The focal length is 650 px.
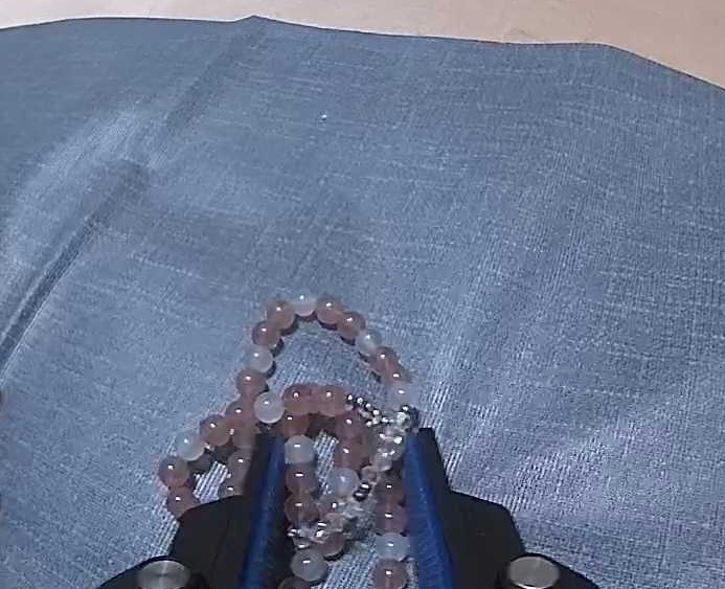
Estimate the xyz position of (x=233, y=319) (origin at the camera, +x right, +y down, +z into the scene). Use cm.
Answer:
(-2.9, 0.6, 14.3)

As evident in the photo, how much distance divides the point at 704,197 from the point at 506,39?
92 millimetres

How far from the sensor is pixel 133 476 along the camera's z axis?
0.397ft

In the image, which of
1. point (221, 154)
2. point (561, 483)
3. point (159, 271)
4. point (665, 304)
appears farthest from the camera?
point (221, 154)

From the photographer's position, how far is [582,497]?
10.9 cm

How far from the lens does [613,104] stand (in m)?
0.18

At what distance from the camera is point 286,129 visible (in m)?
0.18

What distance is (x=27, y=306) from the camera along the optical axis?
6.00 inches

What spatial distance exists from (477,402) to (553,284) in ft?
0.12

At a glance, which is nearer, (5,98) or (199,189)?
(199,189)

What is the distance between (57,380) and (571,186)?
0.14m

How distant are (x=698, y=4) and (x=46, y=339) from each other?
0.27 m

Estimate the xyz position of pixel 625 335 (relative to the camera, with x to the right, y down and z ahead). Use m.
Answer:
(0.056, 0.009, 0.130)

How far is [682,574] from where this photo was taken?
0.10m

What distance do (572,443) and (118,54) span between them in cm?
21.5

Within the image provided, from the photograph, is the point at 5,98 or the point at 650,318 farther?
the point at 5,98

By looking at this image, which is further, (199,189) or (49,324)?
(199,189)

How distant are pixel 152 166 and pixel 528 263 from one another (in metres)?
0.11

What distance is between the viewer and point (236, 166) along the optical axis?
0.582 feet

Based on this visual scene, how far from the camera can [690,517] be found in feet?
0.34

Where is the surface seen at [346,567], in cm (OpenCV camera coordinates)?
(-0.2, 4.8, 10.6)

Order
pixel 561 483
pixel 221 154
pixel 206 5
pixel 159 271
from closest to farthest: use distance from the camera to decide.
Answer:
1. pixel 561 483
2. pixel 159 271
3. pixel 221 154
4. pixel 206 5

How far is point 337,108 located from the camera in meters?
0.19
